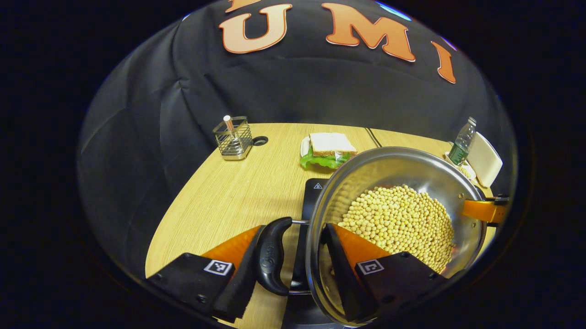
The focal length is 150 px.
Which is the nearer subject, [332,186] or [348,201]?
[332,186]

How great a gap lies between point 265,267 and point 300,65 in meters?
0.464

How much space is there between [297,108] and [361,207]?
400 mm

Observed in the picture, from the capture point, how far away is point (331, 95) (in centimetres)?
39.0

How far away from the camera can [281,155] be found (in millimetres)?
373

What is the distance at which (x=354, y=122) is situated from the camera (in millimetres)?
466

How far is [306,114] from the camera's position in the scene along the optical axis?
18.44 inches

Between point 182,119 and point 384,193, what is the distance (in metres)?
0.676

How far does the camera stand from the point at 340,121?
0.475m

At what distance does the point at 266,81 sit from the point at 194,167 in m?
0.527

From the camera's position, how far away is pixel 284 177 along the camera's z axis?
0.314 meters

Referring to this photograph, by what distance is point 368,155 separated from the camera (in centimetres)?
17.1

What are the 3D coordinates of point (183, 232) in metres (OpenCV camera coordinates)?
(-0.225, 0.158, 0.201)

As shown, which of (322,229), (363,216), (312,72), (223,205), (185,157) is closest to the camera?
(322,229)

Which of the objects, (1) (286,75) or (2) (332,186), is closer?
(2) (332,186)

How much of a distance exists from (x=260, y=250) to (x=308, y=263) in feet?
0.128

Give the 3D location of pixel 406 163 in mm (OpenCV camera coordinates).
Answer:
(184, -4, 180)

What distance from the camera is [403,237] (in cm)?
12.9

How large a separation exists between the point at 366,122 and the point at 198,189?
0.578 meters

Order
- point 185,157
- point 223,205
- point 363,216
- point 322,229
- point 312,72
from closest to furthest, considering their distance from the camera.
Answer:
point 322,229 → point 363,216 → point 223,205 → point 312,72 → point 185,157

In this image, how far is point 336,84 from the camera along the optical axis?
352 mm

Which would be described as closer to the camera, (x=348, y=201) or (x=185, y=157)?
(x=348, y=201)

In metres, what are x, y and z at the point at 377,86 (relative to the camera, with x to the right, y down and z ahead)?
(0.260, -0.276, 0.321)
